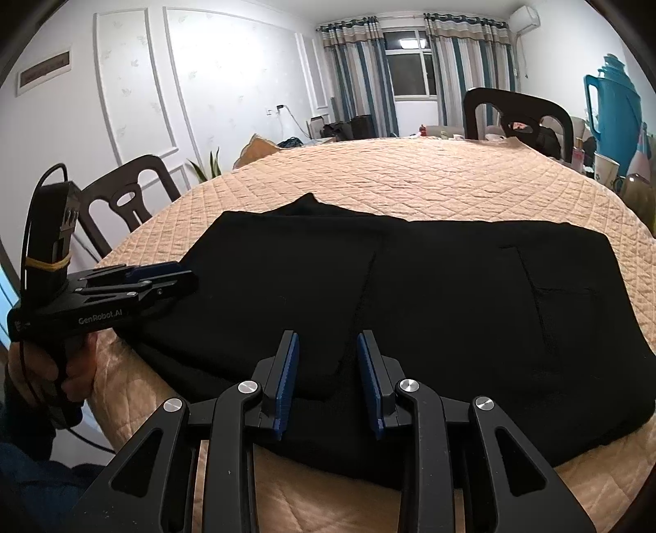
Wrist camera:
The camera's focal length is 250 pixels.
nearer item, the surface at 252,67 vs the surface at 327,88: the surface at 252,67
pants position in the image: 451,312
